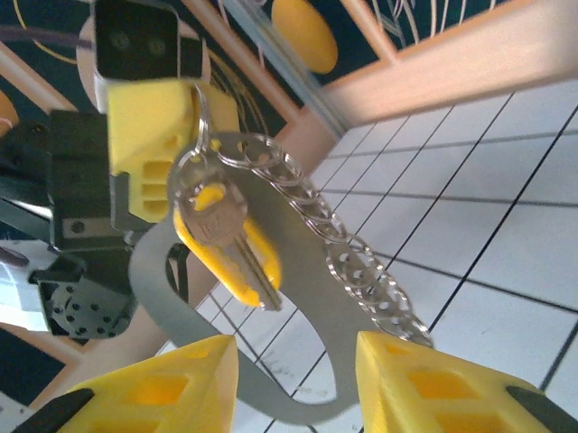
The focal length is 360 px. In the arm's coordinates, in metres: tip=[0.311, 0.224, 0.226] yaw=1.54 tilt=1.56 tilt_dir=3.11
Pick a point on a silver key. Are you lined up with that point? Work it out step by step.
Silver key: at (215, 225)
Where the gripper would land if lowered vertically: below the picture
Gap right in the picture: about -0.006 m
Gap up in the picture: about 0.031 m
Picture right, in the arm's axes = (cos(yaw), sin(yaw)) = (cos(1.54), sin(1.54)) = (0.031, 1.000)
Picture up, in the arm's axes = (-sin(yaw), cos(yaw)) = (-1.000, 0.031)
Move = gap right * picture right + gap up * picture up = -0.006 * (0.031, 1.000) + 0.031 * (-1.000, 0.031) = (-0.031, -0.005) m
Goal = tip + move = (0.311, 0.224) + (-0.031, -0.005) = (0.280, 0.219) m
Length of the move = sqrt((-0.031)^2 + (-0.005)^2) = 0.031 m
Lined up (within 0.02 m)? 0.031 >= 0.02, so no
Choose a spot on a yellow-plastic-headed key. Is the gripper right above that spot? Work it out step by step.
Yellow-plastic-headed key: at (226, 270)
Where the gripper would land if lowered vertically: below the picture
Gap right in the picture: about -0.013 m
Gap up in the picture: about 0.029 m
Picture right, in the arm's axes = (cos(yaw), sin(yaw)) = (cos(1.54), sin(1.54)) = (0.031, 1.000)
Picture up, in the arm's axes = (-sin(yaw), cos(yaw)) = (-1.000, 0.031)
Move = gap right * picture right + gap up * picture up = -0.013 * (0.031, 1.000) + 0.029 * (-1.000, 0.031) = (-0.029, -0.012) m
Goal = tip + move = (0.311, 0.224) + (-0.029, -0.012) = (0.282, 0.212) m
Length of the move = sqrt((-0.029)^2 + (-0.012)^2) = 0.031 m
Lined up (within 0.02 m)? 0.031 >= 0.02, so no
